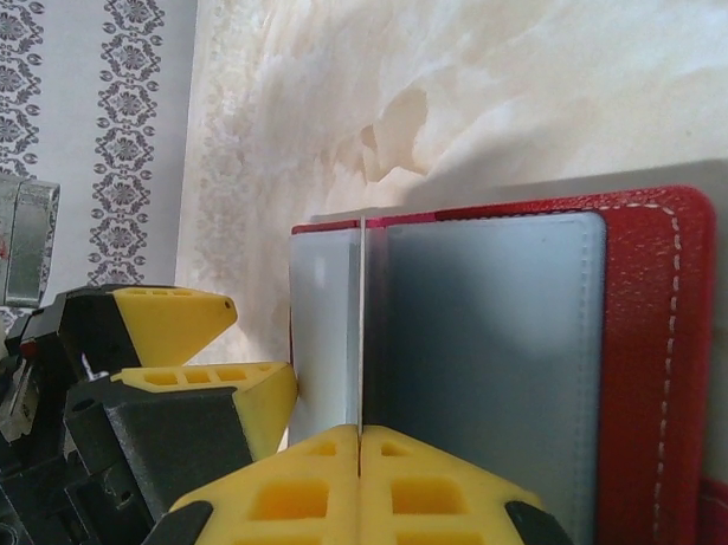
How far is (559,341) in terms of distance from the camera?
8.1cm

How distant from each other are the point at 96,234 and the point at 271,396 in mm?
559

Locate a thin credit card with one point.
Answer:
(361,329)

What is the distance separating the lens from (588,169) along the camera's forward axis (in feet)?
0.28

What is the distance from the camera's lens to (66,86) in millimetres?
574

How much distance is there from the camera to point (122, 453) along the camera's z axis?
13.8 centimetres

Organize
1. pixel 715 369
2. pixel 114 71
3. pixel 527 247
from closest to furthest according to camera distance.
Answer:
pixel 715 369 → pixel 527 247 → pixel 114 71

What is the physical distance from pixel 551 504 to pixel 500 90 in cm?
8.7

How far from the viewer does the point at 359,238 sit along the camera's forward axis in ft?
0.46

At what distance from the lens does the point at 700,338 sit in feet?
0.21

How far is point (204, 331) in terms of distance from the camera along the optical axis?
0.850ft

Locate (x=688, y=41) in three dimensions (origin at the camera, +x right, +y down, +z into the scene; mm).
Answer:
(50, -36, 72)

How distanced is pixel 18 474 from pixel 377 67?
17.4 centimetres

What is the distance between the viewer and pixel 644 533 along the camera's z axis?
0.07 meters

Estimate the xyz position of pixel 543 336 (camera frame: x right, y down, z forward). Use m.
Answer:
(0.032, 0.012, 0.084)

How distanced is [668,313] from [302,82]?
0.651 feet

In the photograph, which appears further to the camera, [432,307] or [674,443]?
[432,307]

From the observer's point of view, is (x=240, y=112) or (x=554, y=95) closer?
(x=554, y=95)
